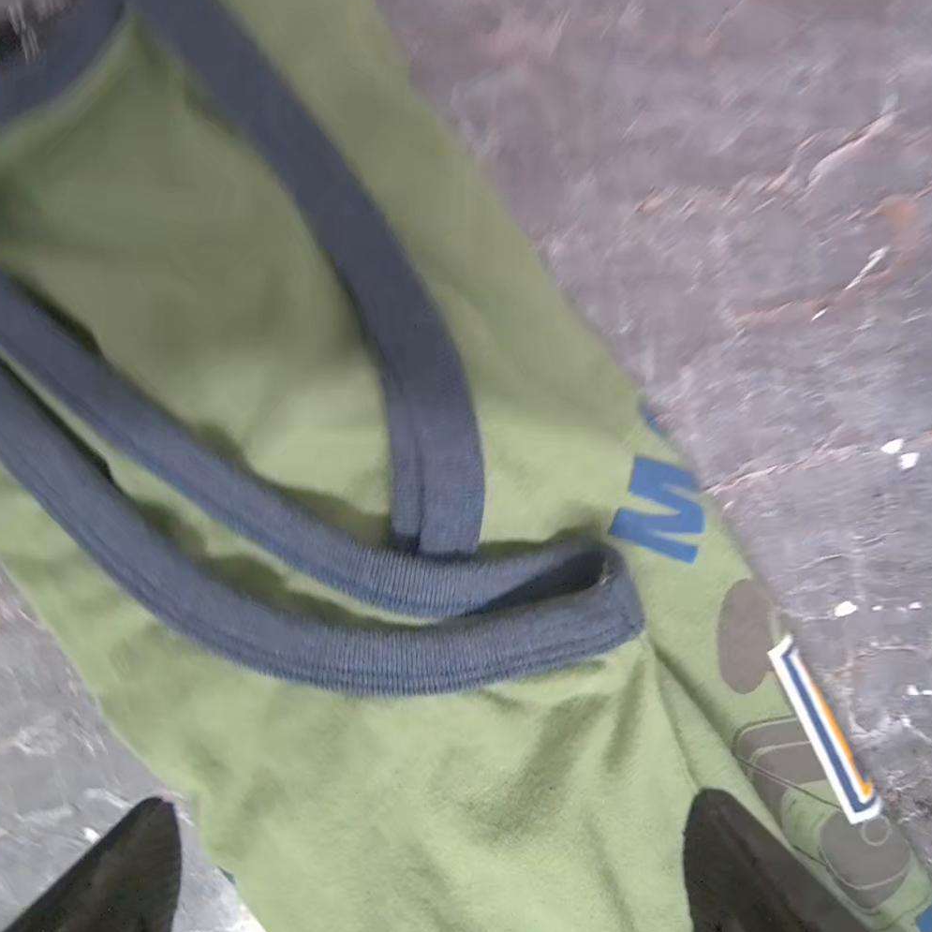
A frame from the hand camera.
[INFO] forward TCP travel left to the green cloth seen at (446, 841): 3 inches
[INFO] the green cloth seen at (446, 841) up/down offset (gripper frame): 4 inches down
